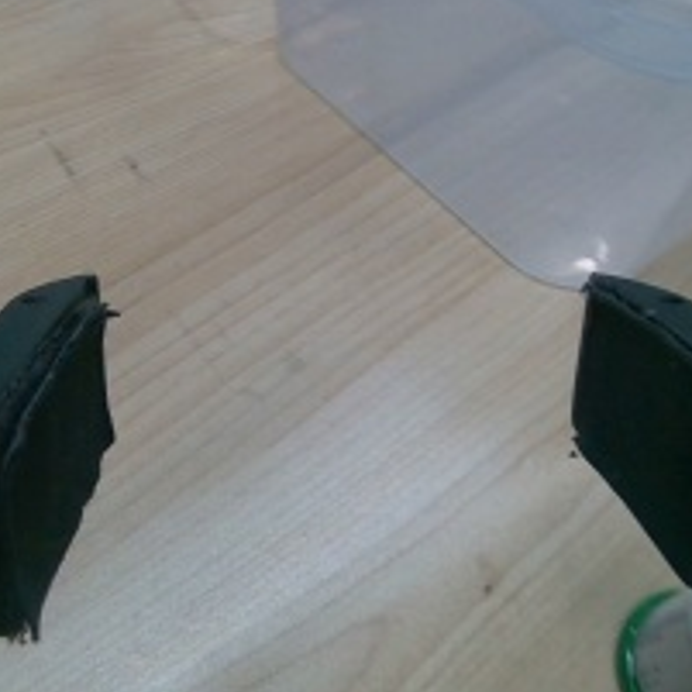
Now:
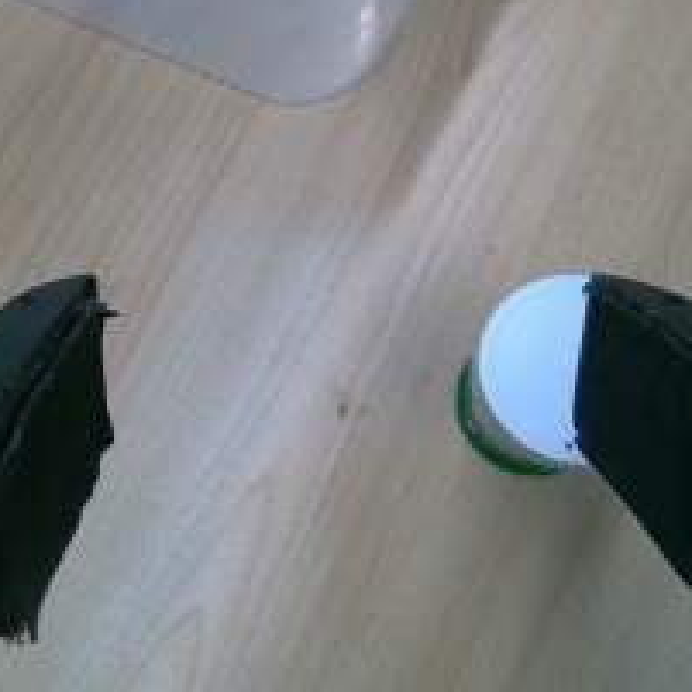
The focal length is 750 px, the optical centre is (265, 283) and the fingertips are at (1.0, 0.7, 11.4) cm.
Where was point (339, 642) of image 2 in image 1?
out of view
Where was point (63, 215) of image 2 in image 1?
[281, 279]
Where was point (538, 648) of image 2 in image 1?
out of view
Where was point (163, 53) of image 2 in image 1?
[429, 187]
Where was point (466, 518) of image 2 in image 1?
out of view
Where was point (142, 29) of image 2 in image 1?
[418, 161]
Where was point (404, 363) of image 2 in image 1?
[572, 569]
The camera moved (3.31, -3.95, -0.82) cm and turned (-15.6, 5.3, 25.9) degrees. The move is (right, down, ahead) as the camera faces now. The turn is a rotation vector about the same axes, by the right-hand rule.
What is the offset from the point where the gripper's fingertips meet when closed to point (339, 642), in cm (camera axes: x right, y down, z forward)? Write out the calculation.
Match in image 1: out of view, so can't triangulate
Depth ≈ 19.5 cm
Right of the camera = (x - centre x) * depth / focal length = (339 - 265) * 19.5 / 750 = 1.9 cm
Down from the camera = (y - centre y) * depth / focal length = (642 - 283) * 19.5 / 750 = 9.3 cm
Offset = (right, down, depth) - fingertips = (1.9, 9.3, 19.5) - (1.0, 0.7, 11.4) = (0.9, 8.6, 8.1) cm
Is that point where the fingertips would close? no
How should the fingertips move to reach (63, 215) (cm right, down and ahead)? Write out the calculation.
Match in image 1: (281, 279)
Lens distortion: small
With the camera's turn undone = (281, 279) rotated by (15.6, -5.3, -25.9) degrees = (162, 85)
Disparity in y = 85 - 215 = -130 px
Pixels from centre = 85 - 283 = -198 px
Depth = (focal length * move down - pixels from centre * move ahead) / disparity = (750 * (-3.95) - (-198) * (-0.82)) / (-130) = (-2962.5 - 162.36) / (-130) = -3124.86 / (-130) = 24.0 cm
Right of the camera = (x - centre x) * depth / focal length = (63 - 265) * 24.0 / 750 = -6.5 cm
Down from the camera = (y - centre y) * depth / focal length = (215 - 283) * 24.0 / 750 = -2.2 cm
Offset = (right, down, depth) - fingertips = (-6.5, -2.2, 24.0) - (1.0, 0.7, 11.4) = (-7.5, -2.9, 12.6) cm
Is that point where the fingertips would close? no
